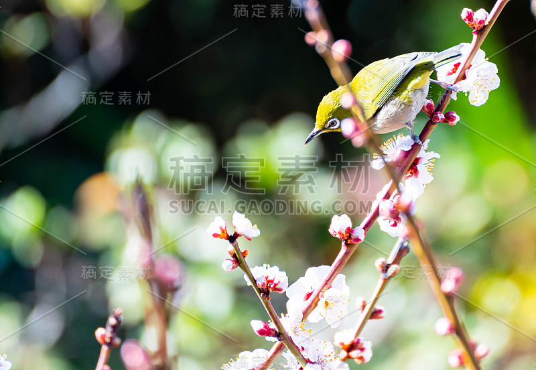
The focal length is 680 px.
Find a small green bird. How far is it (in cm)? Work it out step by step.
Pixel: (385, 93)
Endpoints: (305, 143), (460, 54)
Size in pixels = sqrt((460 - 305)^2 + (143 - 54)^2) = 179 px
Actual size ≈ 12.4 cm
Distance = focal length * actual size / size in pixels = 680 * 12.4 / 179 = 47.1 cm
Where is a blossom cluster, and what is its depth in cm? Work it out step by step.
Pixel: (411, 186)
Endpoints: (390, 234), (411, 137)
Size in pixels = sqrt((411 - 390)^2 + (234 - 137)^2) = 99 px
Actual size ≈ 5.3 cm
Distance = focal length * actual size / size in pixels = 680 * 5.3 / 99 = 36.4 cm
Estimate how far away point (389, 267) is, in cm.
33.1
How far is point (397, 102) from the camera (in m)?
0.464
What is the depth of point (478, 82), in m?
0.402
